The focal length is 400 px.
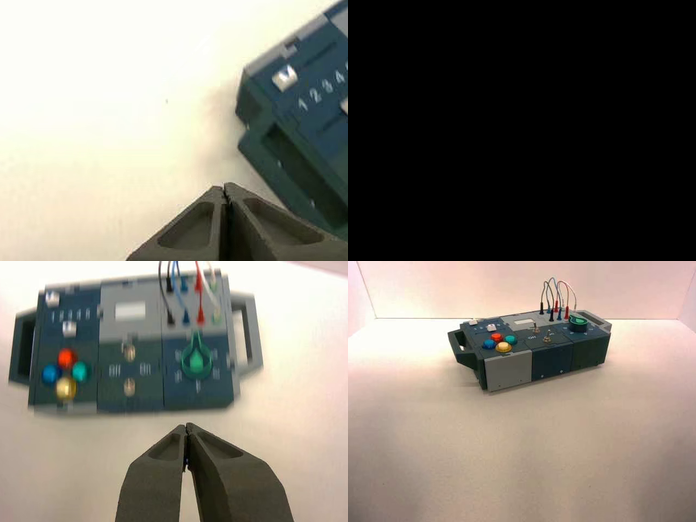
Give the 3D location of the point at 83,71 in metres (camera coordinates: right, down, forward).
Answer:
(-0.103, -0.068, 0.465)

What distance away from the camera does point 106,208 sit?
41.3 centimetres

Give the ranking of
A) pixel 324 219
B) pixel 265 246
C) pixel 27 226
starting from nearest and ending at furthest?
pixel 265 246, pixel 324 219, pixel 27 226

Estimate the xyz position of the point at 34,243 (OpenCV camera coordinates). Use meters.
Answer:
(-0.139, 0.114, 0.405)

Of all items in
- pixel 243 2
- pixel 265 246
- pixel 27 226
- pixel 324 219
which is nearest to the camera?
pixel 265 246

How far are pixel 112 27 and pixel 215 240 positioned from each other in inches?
16.70

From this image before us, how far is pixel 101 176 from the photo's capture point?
424mm

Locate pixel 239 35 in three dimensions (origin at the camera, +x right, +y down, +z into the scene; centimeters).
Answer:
(7.8, -11.3, 47.0)

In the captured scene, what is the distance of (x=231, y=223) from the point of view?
0.393 ft

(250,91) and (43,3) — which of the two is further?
(43,3)

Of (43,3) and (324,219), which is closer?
(324,219)

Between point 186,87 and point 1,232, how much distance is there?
0.246m

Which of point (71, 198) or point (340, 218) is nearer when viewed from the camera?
point (340, 218)

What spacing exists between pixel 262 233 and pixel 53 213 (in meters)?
0.357

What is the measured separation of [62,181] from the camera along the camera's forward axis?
425mm

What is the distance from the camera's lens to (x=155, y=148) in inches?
16.95

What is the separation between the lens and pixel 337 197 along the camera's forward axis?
0.323m

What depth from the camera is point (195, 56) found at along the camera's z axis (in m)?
0.464

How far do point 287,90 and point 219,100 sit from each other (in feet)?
0.353

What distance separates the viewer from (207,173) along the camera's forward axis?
41.9 cm

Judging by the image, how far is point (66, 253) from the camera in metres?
0.400

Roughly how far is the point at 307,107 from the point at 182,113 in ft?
0.478

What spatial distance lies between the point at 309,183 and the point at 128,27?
0.279 m
